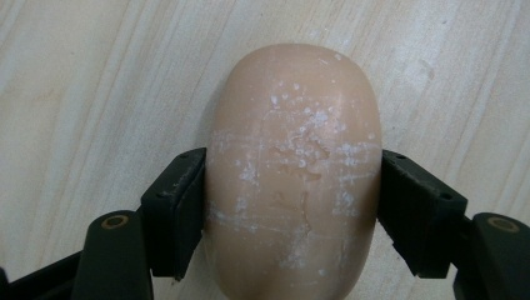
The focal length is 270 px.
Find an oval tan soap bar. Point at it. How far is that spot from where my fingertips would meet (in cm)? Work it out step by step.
Where the fingertips would meet: at (288, 168), depth ~ 11.4 cm
Oval tan soap bar: at (293, 161), depth ~ 7.1 cm
Ahead = object depth - fingertip depth = 7.1 - 11.4 = -4.3 cm
Right of the fingertips ~ -0.2 cm
Down from the fingertips ~ -0.4 cm
Straight-line distance = sqrt(ahead**2 + right**2 + down**2) = sqrt((-4.3)**2 + (-0.2)**2 + (-0.4)**2) = 4.3 cm
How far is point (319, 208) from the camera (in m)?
0.072
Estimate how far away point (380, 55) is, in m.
0.108
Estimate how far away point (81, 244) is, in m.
0.107
